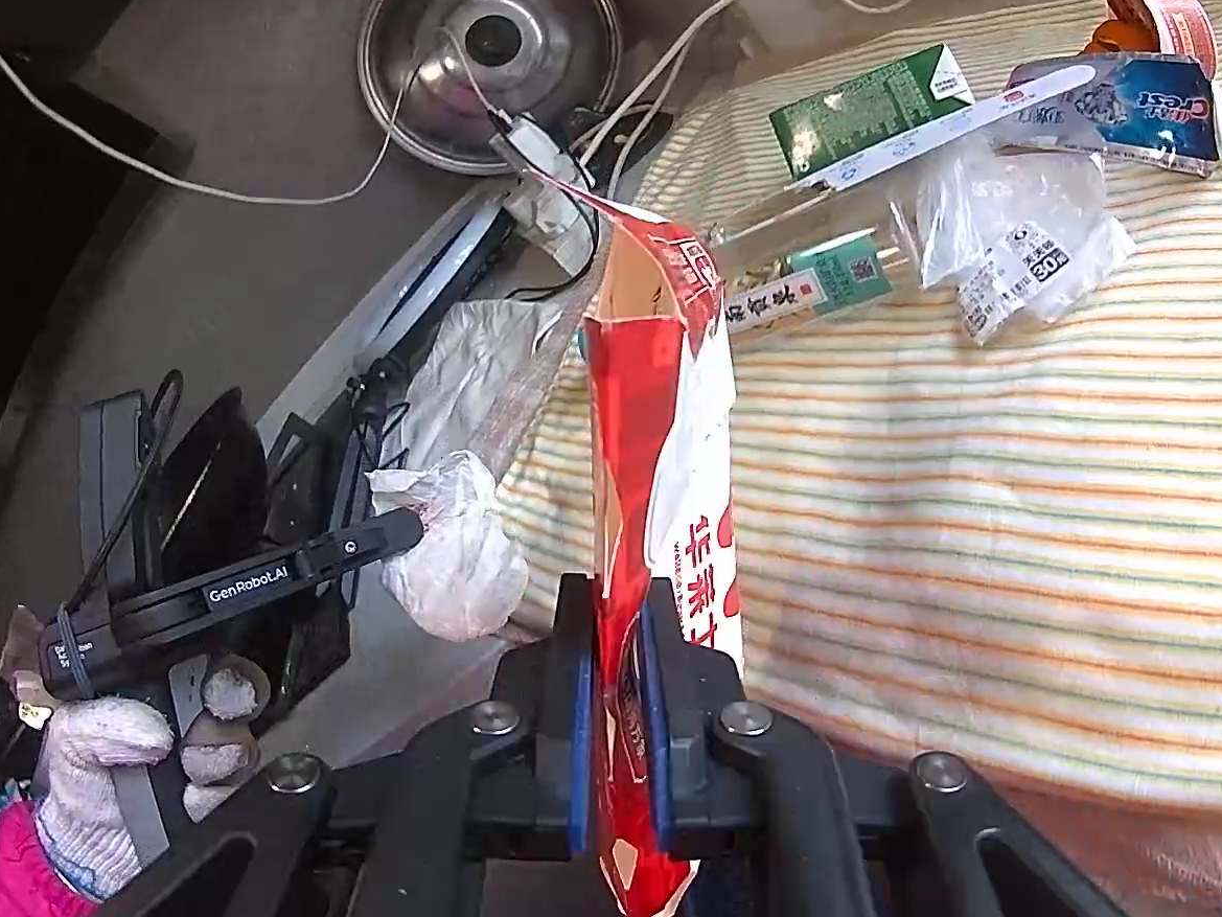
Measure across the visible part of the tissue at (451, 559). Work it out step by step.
True size ≈ 8.0 cm
Edge pixels: (429, 468), (471, 639)
Apparent size = √((471 - 429)² + (639 - 468)²) = 176 px
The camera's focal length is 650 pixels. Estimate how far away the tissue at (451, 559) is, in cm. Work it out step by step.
Distance = focal length × true size / apparent size = 650 × 8.0 / 176 = 29.5 cm
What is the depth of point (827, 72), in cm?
43.1
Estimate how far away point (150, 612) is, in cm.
17.2
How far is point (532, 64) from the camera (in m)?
0.634
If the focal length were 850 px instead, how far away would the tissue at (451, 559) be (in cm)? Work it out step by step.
Distance = focal length × true size / apparent size = 850 × 8.0 / 176 = 38.6 cm
